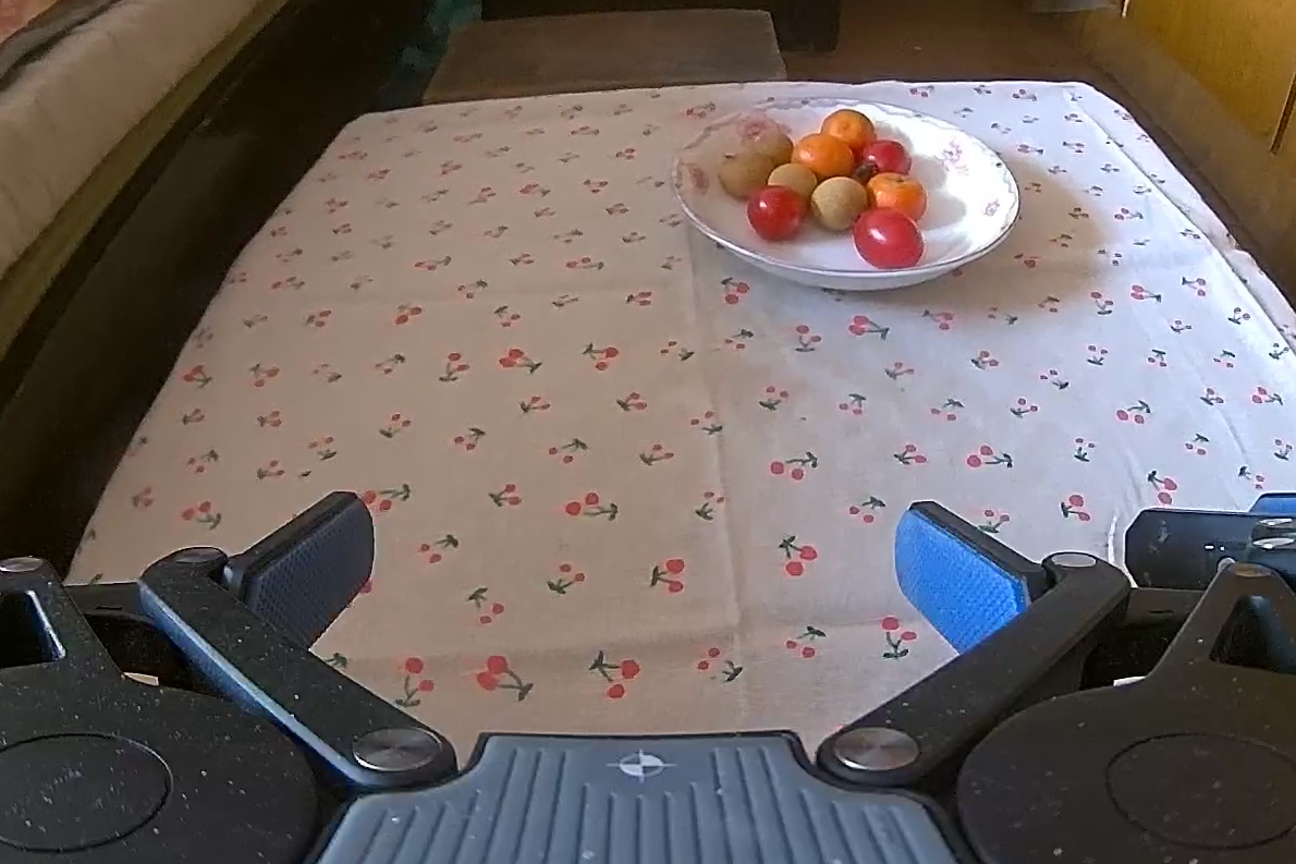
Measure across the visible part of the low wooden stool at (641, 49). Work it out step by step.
Real span ~ 28.2 cm
Opposite edges: (437, 63), (776, 40)
Span in the image = sqrt((776 - 437)**2 + (63 - 40)**2) = 340 px
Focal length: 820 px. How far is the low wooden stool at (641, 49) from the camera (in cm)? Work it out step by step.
Distance from the camera = focal length * real span / span in the image = 820 * 28.2 / 340 = 68.0 cm
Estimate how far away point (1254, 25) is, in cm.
73.9
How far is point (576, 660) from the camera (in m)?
0.253
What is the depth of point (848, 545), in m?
0.283
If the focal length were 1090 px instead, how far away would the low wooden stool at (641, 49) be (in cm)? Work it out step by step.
Distance from the camera = focal length * real span / span in the image = 1090 * 28.2 / 340 = 90.4 cm
